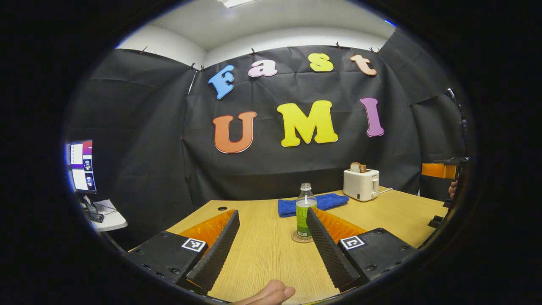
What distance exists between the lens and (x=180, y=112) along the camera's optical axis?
76.3 centimetres

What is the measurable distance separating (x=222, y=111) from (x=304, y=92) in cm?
53.3

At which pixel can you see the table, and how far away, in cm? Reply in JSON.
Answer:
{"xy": [262, 254], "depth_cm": 25.1}

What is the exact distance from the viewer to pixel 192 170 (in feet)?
2.48

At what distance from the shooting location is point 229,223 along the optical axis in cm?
11.1

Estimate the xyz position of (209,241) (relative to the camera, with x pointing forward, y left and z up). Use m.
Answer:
(0.077, 0.048, -0.077)

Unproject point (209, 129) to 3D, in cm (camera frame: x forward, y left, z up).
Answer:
(78.4, 38.7, 18.2)

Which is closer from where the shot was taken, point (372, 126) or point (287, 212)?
point (287, 212)

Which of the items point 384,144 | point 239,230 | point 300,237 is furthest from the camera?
point 384,144

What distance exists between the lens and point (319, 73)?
27.64 inches

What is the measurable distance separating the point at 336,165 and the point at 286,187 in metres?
0.31

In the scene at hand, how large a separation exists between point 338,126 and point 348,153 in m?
0.18

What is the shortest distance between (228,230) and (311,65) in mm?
1045

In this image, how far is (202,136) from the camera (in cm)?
77.4

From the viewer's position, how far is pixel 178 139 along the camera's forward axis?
2.419ft

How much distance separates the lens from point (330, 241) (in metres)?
0.07

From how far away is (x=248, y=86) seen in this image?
78.7 cm

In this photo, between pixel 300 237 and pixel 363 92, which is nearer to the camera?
pixel 300 237
